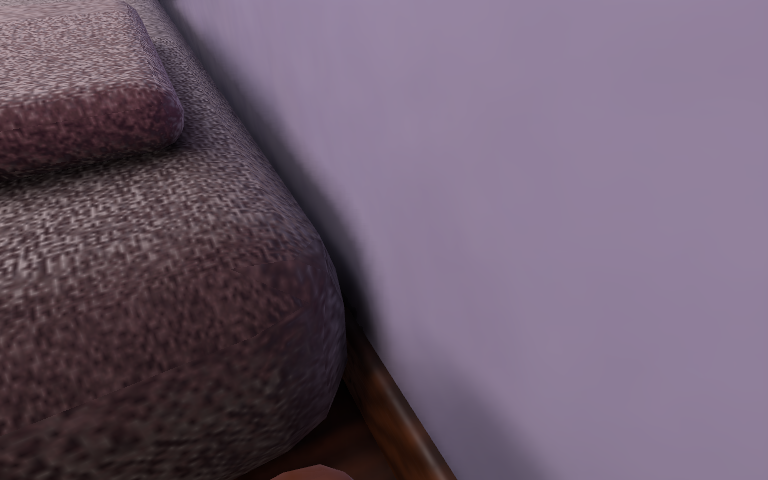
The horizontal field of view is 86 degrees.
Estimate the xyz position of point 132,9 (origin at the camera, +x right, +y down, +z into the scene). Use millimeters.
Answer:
(-347, -318, 571)

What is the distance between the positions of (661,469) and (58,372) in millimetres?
289

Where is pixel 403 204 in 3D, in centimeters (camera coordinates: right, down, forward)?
(1.2, -2.1, 24.5)

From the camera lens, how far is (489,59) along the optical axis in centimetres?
15.0

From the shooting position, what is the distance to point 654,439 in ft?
0.448

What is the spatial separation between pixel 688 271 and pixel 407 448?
286 mm

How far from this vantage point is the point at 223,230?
28.9cm

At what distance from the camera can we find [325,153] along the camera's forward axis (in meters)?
0.341

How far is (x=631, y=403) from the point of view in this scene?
140 mm

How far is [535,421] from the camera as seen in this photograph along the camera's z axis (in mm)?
193

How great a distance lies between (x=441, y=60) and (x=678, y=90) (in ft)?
0.316

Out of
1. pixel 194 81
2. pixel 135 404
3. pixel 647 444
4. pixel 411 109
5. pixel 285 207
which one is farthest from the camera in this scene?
pixel 194 81

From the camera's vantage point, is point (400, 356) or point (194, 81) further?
point (194, 81)

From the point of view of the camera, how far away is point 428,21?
6.83 inches

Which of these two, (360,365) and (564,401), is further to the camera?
(360,365)

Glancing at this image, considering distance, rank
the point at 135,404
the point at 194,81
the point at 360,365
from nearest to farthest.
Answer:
the point at 135,404 → the point at 360,365 → the point at 194,81

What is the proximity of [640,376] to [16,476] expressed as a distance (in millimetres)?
314

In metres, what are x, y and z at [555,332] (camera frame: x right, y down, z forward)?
(0.067, 0.036, 0.163)

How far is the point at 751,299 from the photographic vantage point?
99 mm

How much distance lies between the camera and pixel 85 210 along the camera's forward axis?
297mm

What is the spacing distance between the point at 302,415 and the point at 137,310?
16.0 cm

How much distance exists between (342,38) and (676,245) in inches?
8.35

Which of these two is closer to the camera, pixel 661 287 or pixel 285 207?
pixel 661 287
